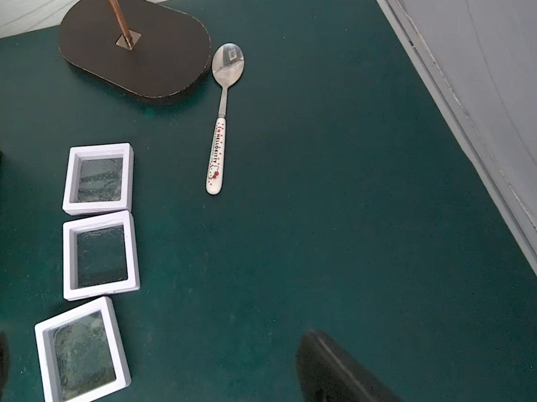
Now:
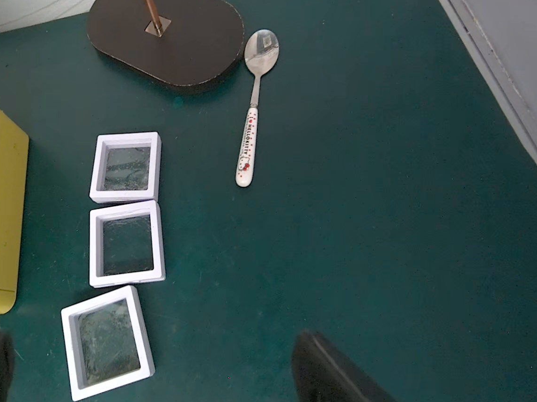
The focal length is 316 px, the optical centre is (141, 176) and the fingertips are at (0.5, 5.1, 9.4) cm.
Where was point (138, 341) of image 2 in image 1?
[114, 352]
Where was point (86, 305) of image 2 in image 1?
[61, 319]
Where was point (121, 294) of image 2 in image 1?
[95, 306]
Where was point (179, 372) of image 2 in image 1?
[155, 380]
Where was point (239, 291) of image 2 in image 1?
[211, 297]
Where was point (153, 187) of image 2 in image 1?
[126, 198]
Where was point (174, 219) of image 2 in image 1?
[147, 229]
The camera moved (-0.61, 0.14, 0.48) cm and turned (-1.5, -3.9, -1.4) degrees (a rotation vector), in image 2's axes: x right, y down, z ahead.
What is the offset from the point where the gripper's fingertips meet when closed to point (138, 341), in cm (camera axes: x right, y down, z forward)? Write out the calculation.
Same point in image 1: (114, 352)
Lens distortion: small
With the camera's turn undone = (114, 352) rotated by (1.5, 3.9, 1.4) degrees = (132, 340)
Disparity in x = 132 − 138 = -6 px, too small to triangulate
Depth by eye ≈ 27.6 cm
Right of the camera ≈ -0.2 cm
Down from the camera ≈ 13.5 cm
From the fingertips = (right, down, depth) − fingertips = (-0.2, 13.5, 27.6) − (0.5, 5.1, 9.4) = (-0.7, 8.4, 18.2) cm
Between the fingers? no
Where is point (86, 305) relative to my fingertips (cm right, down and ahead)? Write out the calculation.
Same point in image 1: (61, 319)
Lens distortion: small
With the camera's turn undone = (61, 319) rotated by (1.5, 3.9, 1.4) degrees = (81, 305)
Disparity in x = 81 − 86 = -5 px, too small to triangulate
Depth by eye ≈ 29.6 cm
Right of the camera ≈ -5.1 cm
Down from the camera ≈ 11.4 cm
From the fingertips = (right, down, depth) − fingertips = (-5.1, 11.4, 29.6) − (0.5, 5.1, 9.4) = (-5.6, 6.3, 20.2) cm
Between the fingers? no
